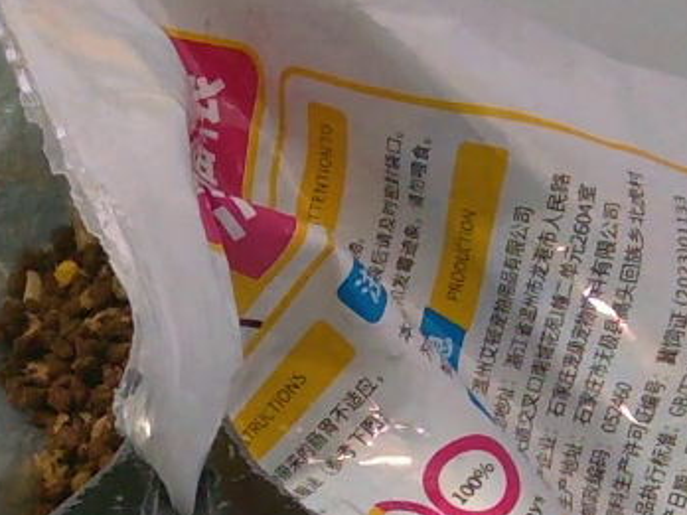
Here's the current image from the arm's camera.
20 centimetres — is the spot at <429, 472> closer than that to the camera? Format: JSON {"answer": true}
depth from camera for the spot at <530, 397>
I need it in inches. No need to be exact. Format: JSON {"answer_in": 6}
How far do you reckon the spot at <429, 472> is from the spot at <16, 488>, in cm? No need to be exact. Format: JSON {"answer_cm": 13}
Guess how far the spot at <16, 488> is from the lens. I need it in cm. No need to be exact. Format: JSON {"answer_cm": 22}
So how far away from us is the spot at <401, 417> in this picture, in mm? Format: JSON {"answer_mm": 153}
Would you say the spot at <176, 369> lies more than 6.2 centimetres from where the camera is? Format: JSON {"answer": true}
